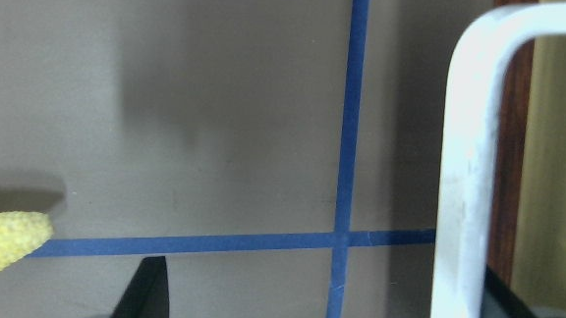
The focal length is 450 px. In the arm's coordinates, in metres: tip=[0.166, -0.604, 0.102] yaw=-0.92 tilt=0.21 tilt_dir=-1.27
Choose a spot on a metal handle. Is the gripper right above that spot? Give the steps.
Metal handle: pixel (467, 158)
Where the gripper would land: (253, 168)
Offset right in the picture ≈ 0.057 m
Offset up in the picture ≈ 0.037 m
Picture right, in the arm's axes = (cos(yaw), sin(yaw)) = (cos(-0.92), sin(-0.92)) = (0.606, -0.796)
Picture up, in the arm's axes = (-sin(yaw), cos(yaw)) = (0.796, 0.606)
Move = offset right × picture right + offset up × picture up = 0.057 × (0.606, -0.796) + 0.037 × (0.796, 0.606) = (0.064, -0.023) m
New position = tip + move = (0.166, -0.604) + (0.064, -0.023) = (0.230, -0.627) m
Length of the move = √(0.064² + (-0.023)²) = 0.068 m
Lined up (within 0.02 m)? 0.068 ≥ 0.02, so no
